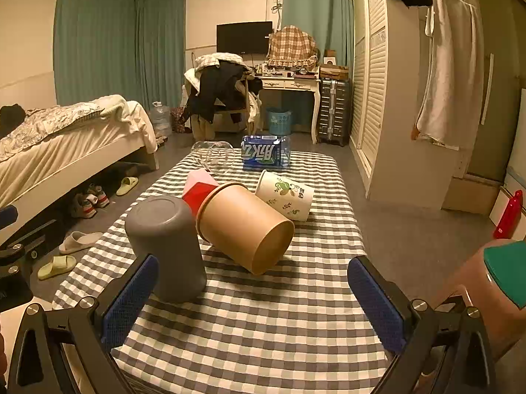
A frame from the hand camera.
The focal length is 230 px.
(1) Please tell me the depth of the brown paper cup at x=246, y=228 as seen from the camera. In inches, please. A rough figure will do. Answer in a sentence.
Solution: Measured from the camera, the brown paper cup at x=246, y=228 is 9in away.
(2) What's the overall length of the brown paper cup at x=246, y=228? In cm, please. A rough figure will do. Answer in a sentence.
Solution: The actual length of the brown paper cup at x=246, y=228 is close to 11cm.
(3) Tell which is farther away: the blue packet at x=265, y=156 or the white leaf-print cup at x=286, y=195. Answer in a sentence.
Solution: When the blue packet at x=265, y=156 and the white leaf-print cup at x=286, y=195 are compared by camera distance, the farther is the blue packet.
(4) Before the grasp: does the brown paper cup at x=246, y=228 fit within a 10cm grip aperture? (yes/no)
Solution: Yes.
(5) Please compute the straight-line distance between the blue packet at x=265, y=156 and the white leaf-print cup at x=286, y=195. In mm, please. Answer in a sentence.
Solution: A string stretched from the blue packet at x=265, y=156 to the white leaf-print cup at x=286, y=195 would measure 200mm.
